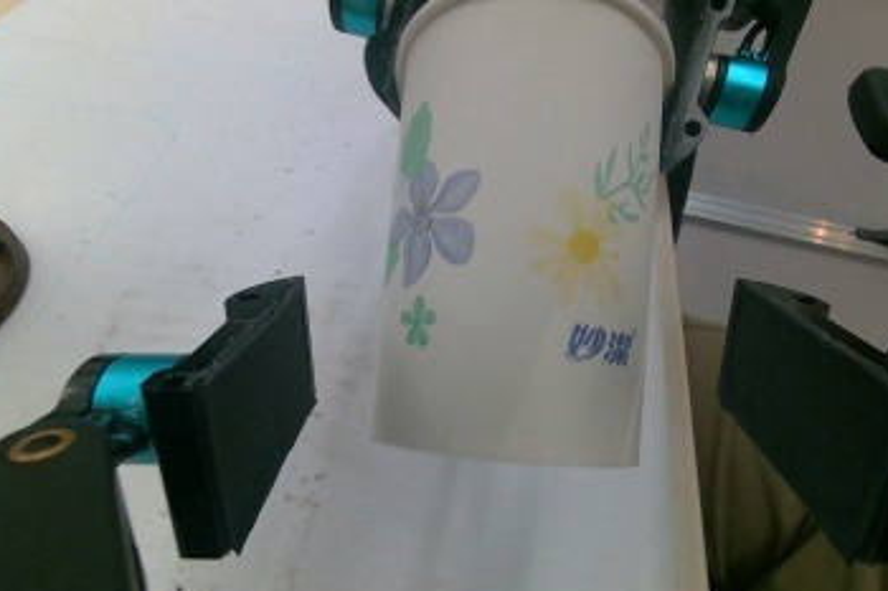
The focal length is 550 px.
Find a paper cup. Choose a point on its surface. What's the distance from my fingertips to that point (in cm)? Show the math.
Where the fingertips would meet: at (514, 340), depth ≈ 11.4 cm
Paper cup: at (536, 77), depth ≈ 9.3 cm
Forward = object depth - fingertip depth = 9.3 - 11.4 = -2.1 cm
Right of the fingertips ≈ 0.2 cm
Down from the fingertips ≈ -4.6 cm
Distance = √(forward² + right² + down²) = √((-2.1)² + 0.2² + (-4.6)²) = 5.1 cm
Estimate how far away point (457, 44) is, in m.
0.100
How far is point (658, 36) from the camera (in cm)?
10.6
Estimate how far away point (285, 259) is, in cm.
29.1
